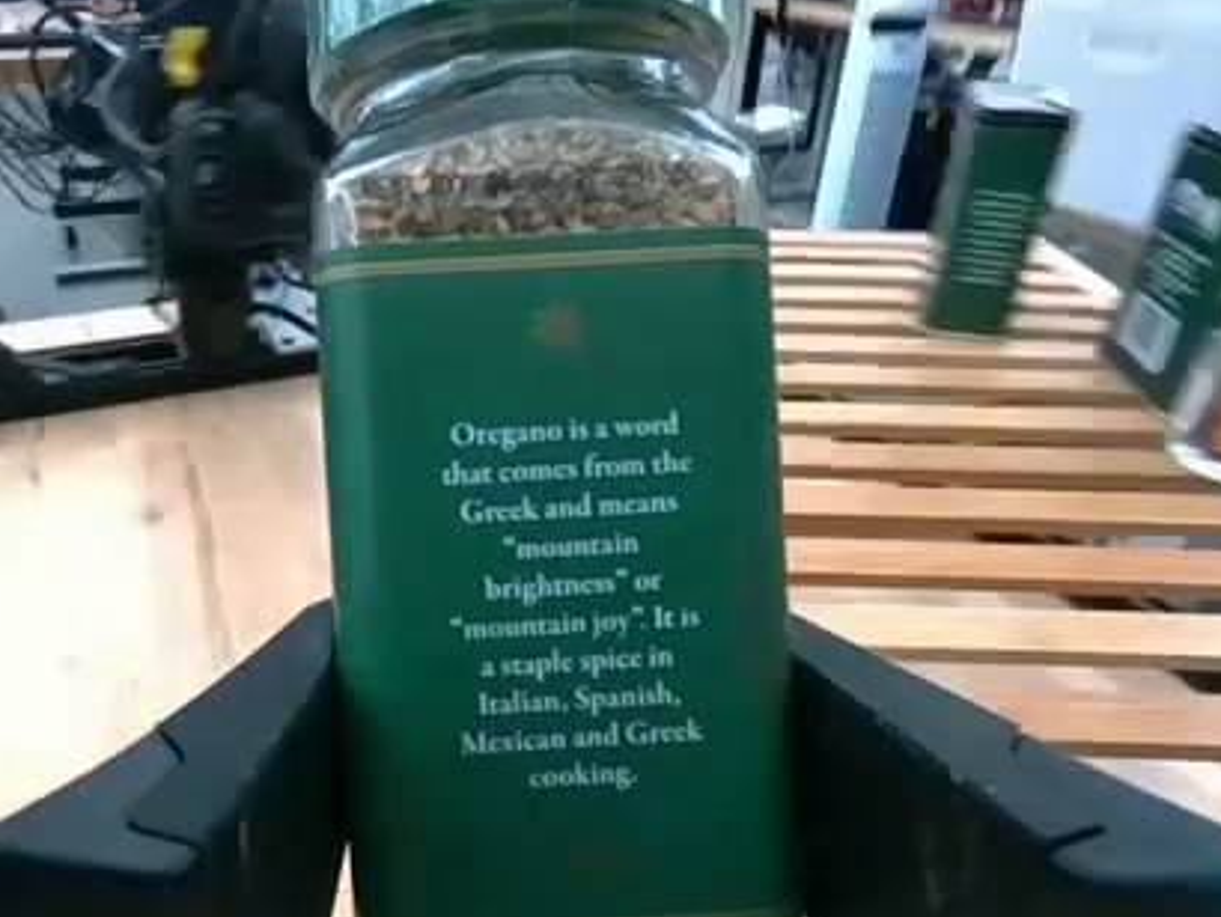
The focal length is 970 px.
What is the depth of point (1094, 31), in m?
1.048
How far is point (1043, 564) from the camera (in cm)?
24.8
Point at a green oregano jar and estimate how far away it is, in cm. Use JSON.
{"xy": [558, 531], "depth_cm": 8.5}
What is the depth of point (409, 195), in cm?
8.7
